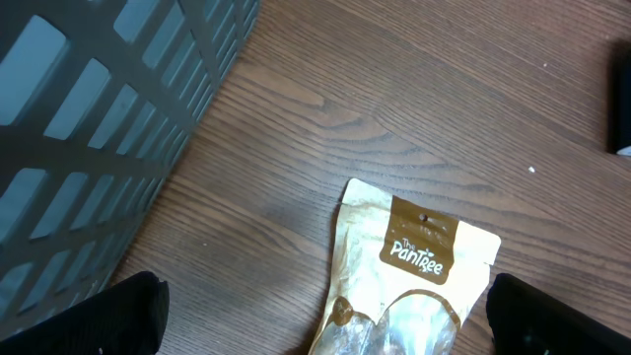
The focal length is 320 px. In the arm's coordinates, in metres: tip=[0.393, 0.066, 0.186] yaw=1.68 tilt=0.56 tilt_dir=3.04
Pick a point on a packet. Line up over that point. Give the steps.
Packet: pixel (415, 256)
Spot straight below the gripper: (286, 234)
Error right in the image ≈ 0.111 m
Error up in the image ≈ -0.017 m
Image right, in the arm's axes = (cos(yaw), sin(yaw)) = (cos(1.68), sin(1.68)) = (-0.109, 0.994)
Image up, in the arm's axes = (-sin(yaw), cos(yaw)) = (-0.994, -0.109)
Move = error right × image right + error up × image up = 0.111 × (-0.109, 0.994) + (-0.017) × (-0.994, -0.109) = (0.005, 0.112) m
New position = tip + move = (0.393, 0.066) + (0.005, 0.112) = (0.398, 0.178) m
Distance to move = √(0.005² + 0.112²) = 0.112 m
Lined up before moving (within 0.02 m)? 0.112 ≥ 0.02, so no
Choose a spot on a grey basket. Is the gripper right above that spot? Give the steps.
Grey basket: pixel (114, 64)
Spot straight below the gripper: (286, 234)
Error right in the image ≈ -0.069 m
Error up in the image ≈ 0.074 m
Image right, in the arm's axes = (cos(yaw), sin(yaw)) = (cos(1.68), sin(1.68)) = (-0.109, 0.994)
Image up, in the arm's axes = (-sin(yaw), cos(yaw)) = (-0.994, -0.109)
Move = error right × image right + error up × image up = -0.069 × (-0.109, 0.994) + 0.074 × (-0.994, -0.109) = (-0.066, -0.077) m
New position = tip + move = (0.393, 0.066) + (-0.066, -0.077) = (0.327, -0.011) m
Distance to move = √((-0.066)² + (-0.077)²) = 0.101 m
Lined up (within 0.02 m)? 0.101 ≥ 0.02, so no
